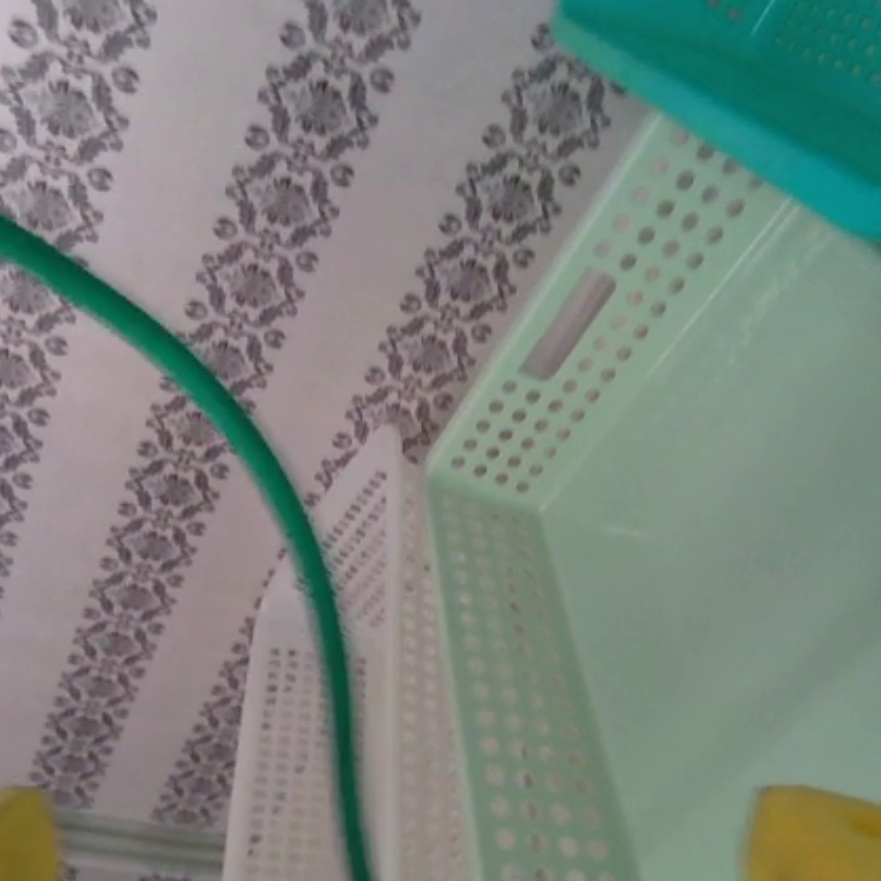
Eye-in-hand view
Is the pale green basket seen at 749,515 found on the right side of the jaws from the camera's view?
yes
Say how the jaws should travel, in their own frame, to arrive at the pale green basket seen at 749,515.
right: 153 millimetres, down: 84 millimetres, forward: 253 millimetres
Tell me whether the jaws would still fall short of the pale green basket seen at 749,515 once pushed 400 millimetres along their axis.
no
